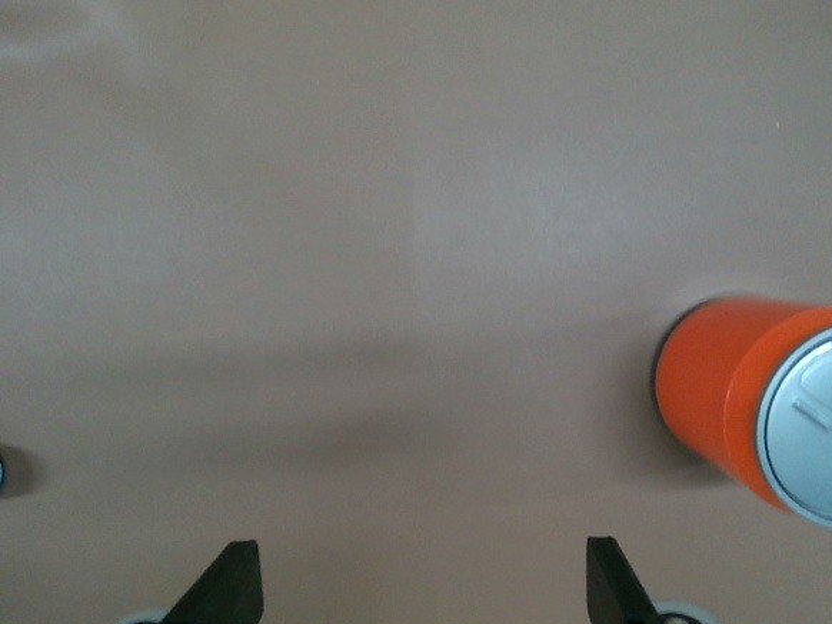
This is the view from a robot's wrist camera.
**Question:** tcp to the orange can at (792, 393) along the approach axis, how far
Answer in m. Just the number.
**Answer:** 0.249

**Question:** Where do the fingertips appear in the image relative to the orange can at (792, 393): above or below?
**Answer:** below

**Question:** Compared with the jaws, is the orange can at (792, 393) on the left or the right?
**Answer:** right

